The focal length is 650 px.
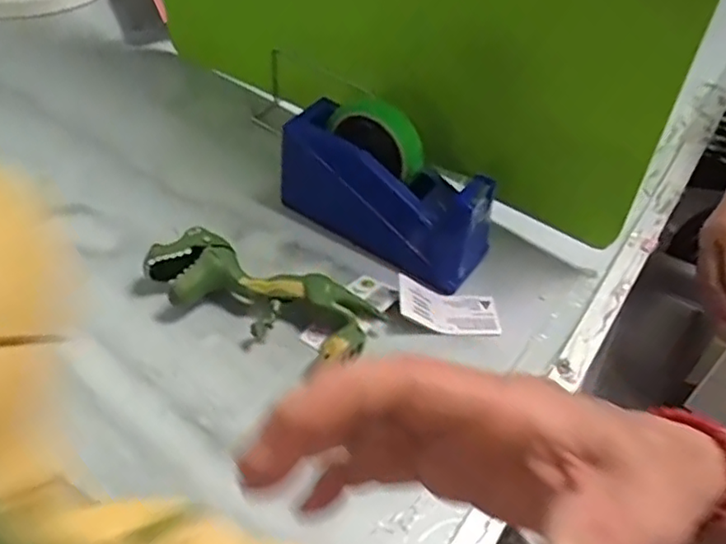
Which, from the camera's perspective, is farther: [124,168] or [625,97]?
[124,168]

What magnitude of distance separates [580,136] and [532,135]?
0.06 m

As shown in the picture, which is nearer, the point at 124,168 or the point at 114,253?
the point at 114,253

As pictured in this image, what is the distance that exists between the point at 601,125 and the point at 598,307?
205 millimetres

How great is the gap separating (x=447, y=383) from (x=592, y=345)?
438 millimetres

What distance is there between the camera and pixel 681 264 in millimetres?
985

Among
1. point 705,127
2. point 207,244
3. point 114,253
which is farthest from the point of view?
point 705,127

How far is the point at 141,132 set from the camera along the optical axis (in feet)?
2.45

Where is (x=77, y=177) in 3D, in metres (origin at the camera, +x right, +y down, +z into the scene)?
(-0.294, -0.098, 0.676)

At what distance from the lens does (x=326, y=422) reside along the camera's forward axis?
17.2 cm

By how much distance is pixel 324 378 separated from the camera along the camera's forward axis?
17.3 centimetres

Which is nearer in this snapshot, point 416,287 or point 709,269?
point 416,287

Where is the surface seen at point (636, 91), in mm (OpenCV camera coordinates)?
(181, -120, 434)

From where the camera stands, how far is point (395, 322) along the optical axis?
1.848 ft

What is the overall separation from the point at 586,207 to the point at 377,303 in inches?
8.73

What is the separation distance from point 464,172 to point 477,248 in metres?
0.14

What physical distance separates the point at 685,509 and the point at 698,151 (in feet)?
2.69

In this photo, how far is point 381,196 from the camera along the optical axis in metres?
0.59

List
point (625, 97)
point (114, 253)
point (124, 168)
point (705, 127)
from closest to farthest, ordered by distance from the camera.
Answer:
point (625, 97), point (114, 253), point (124, 168), point (705, 127)

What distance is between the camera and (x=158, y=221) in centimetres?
64.7

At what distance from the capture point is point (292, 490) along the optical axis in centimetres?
20.9

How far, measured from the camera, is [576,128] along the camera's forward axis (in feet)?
1.75

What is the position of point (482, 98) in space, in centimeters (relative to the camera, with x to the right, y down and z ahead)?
(11.1, -16.1, 60.6)
